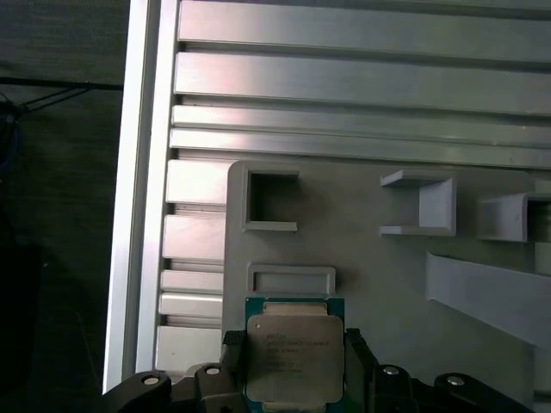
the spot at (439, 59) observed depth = 25.1 centimetres.
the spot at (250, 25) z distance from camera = 25.1 centimetres.
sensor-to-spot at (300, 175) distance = 24.0 centimetres.
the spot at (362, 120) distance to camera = 24.9 centimetres.
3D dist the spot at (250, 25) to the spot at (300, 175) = 11.8 centimetres.
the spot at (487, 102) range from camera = 24.9 centimetres.
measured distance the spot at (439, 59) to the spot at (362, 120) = 7.4 centimetres.
